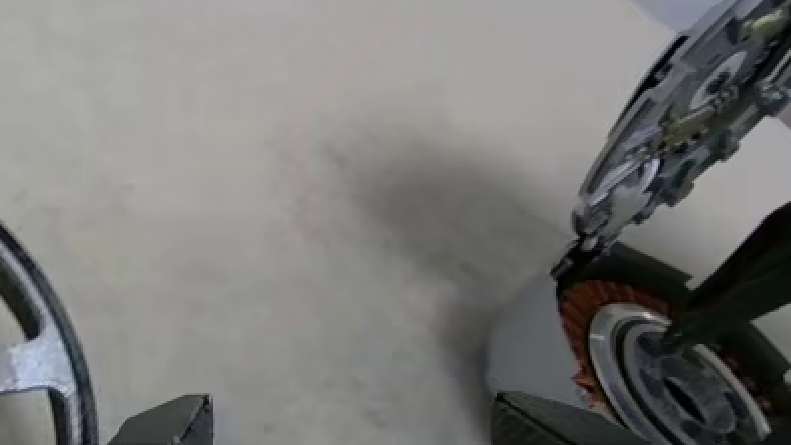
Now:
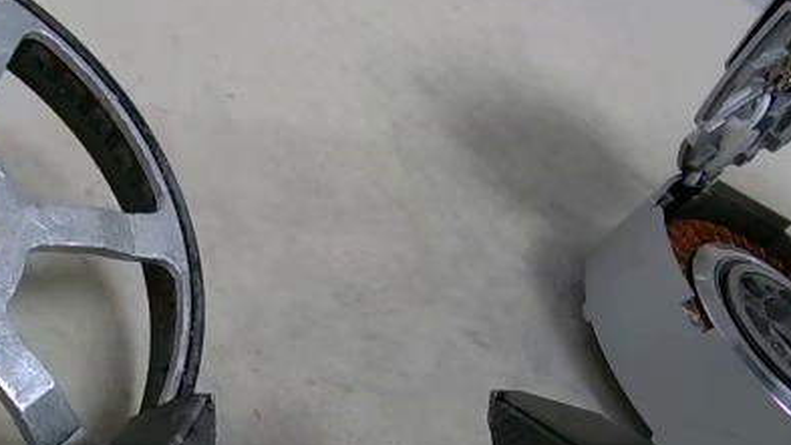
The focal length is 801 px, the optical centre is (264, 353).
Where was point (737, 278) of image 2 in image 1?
[634, 340]
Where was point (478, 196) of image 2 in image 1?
[384, 266]
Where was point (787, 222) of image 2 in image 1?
[688, 276]
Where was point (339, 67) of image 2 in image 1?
[244, 145]
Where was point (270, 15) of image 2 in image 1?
[174, 97]
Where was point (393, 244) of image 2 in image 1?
[293, 327]
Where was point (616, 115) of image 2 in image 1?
[531, 166]
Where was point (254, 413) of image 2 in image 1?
out of view
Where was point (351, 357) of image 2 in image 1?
out of view
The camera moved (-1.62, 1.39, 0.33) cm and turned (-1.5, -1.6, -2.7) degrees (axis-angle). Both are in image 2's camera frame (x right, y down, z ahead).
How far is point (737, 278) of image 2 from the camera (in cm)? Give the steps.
Match in image 1: (634, 340)
Lens distortion: small
With the camera's turn undone = (634, 340) rotated by (1.5, 1.6, 2.7) degrees = (662, 337)
Shift in x = 662 − 737 = -75 px
Pixels from centre = 662 − 264 = 398 px
Depth = (focal length × move right − pixels from centre × move ahead) / shift = (801 × (-1.62) − 398 × 0.33) / (-75) = (-1297.62 − 131.34) / (-75) = -1428.96 / (-75) = 19.1 cm
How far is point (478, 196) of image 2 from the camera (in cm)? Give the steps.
Match in image 1: (384, 266)
Lens distortion: small
With the camera's turn undone = (384, 266) rotated by (1.5, 1.6, 2.7) degrees = (412, 251)
Shift in x = 412 − 478 = -66 px
Pixels from centre = 412 − 264 = 148 px
Depth = (focal length × move right − pixels from centre × move ahead) / shift = (801 × (-1.62) − 148 × 0.33) / (-66) = (-1297.62 − 48.84) / (-66) = -1346.46 / (-66) = 20.4 cm
